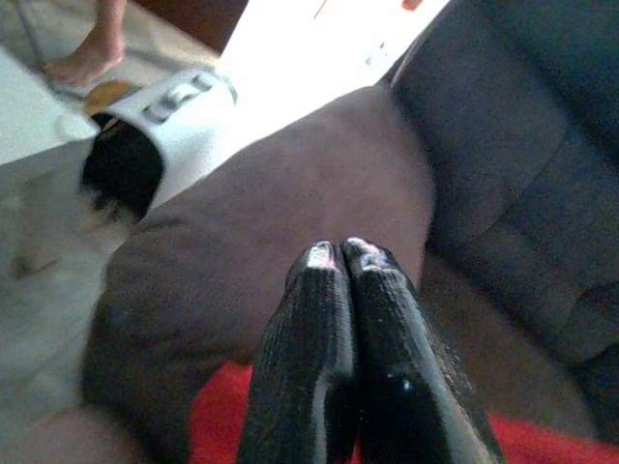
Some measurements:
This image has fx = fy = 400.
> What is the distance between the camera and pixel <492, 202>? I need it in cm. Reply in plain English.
From the viewpoint of this photo, pixel <492, 202> is 67.2 cm away.
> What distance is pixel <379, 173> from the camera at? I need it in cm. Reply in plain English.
The distance between the lens and pixel <379, 173> is 45.6 cm.
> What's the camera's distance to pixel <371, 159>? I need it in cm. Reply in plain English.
Relative to the camera, pixel <371, 159> sits at a depth of 46.5 cm.
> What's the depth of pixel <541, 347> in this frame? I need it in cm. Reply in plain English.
Pixel <541, 347> has a depth from the camera of 79.9 cm.
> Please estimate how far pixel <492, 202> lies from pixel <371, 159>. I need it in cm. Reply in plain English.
Between pixel <492, 202> and pixel <371, 159>, the distance is 31.7 cm.
